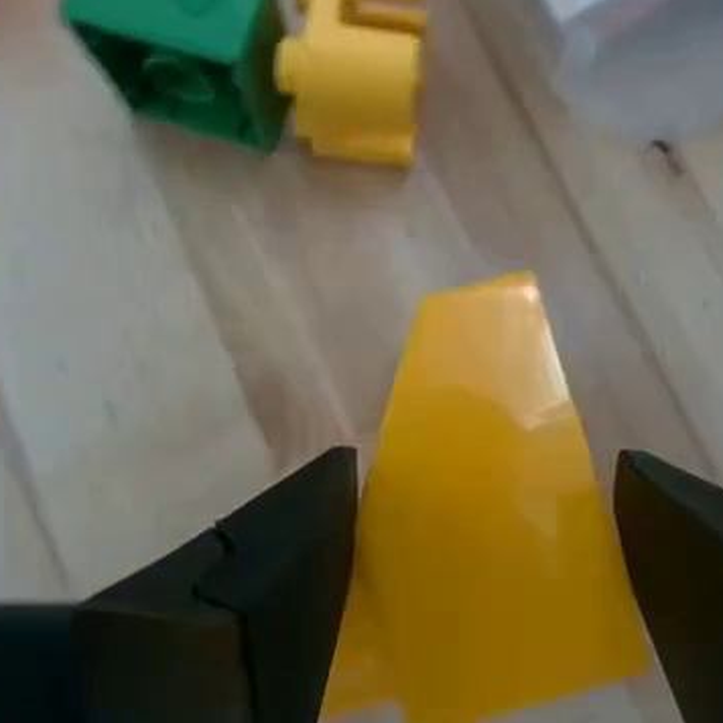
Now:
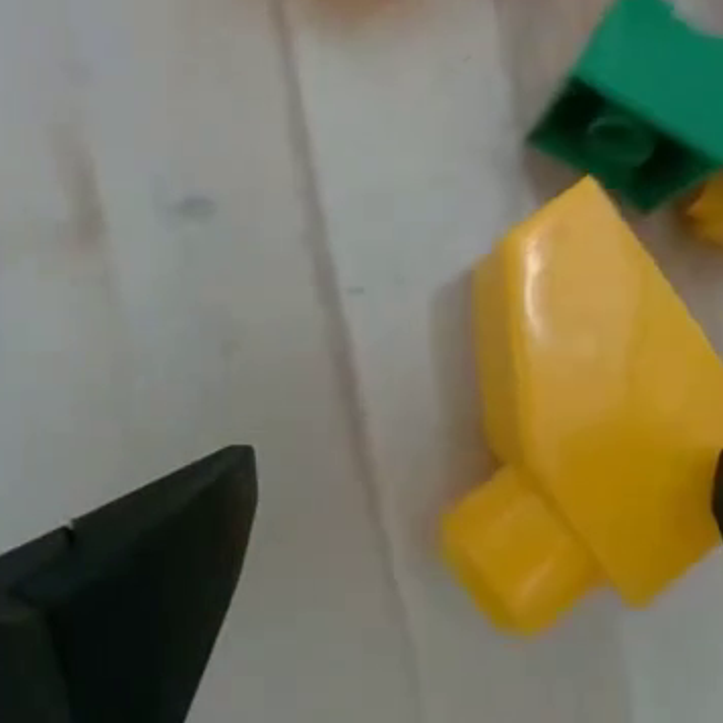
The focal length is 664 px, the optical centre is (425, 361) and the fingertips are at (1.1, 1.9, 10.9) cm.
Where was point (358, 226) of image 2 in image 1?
out of view
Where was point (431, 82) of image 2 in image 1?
[32, 84]
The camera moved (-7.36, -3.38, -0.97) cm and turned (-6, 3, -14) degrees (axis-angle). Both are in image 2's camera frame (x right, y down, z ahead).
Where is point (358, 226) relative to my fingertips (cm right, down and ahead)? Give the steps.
Same point in image 1: out of view, so can't triangulate
Depth ~ 13.4 cm
Right of the camera = (x - centre x) * depth / focal length = (358 - 425) * 13.4 / 664 = -1.4 cm
Down from the camera = (y - centre y) * depth / focal length = (226 - 361) * 13.4 / 664 = -2.7 cm
Offset = (right, down, depth) - fingertips = (-1.4, -2.7, 13.4) - (1.1, 1.9, 10.9) = (-2.5, -4.6, 2.5) cm
Between the fingers? no
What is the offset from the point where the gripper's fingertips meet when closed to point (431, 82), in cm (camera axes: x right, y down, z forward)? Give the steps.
Same point in image 1: (32, 84)
Lens distortion: small
With the camera's turn undone = (32, 84) rotated by (6, -3, 14) degrees = (54, -114)
Parallax in x = 54 - 431 = -377 px
Pixels from centre = 54 - 425 = -371 px
Depth = (focal length * move right - pixels from centre * move ahead) / parallax = (664 * (-7.36) - (-371) * (-0.97)) / (-377) = (-4887.04 - 359.87) / (-377) = -5246.91 / (-377) = 13.9 cm
Right of the camera = (x - centre x) * depth / focal length = (431 - 425) * 13.9 / 664 = 0.1 cm
Down from the camera = (y - centre y) * depth / focal length = (82 - 361) * 13.9 / 664 = -5.8 cm
Offset = (right, down, depth) - fingertips = (0.1, -5.8, 13.9) - (1.1, 1.9, 10.9) = (-1.0, -7.7, 3.0) cm
Between the fingers? no
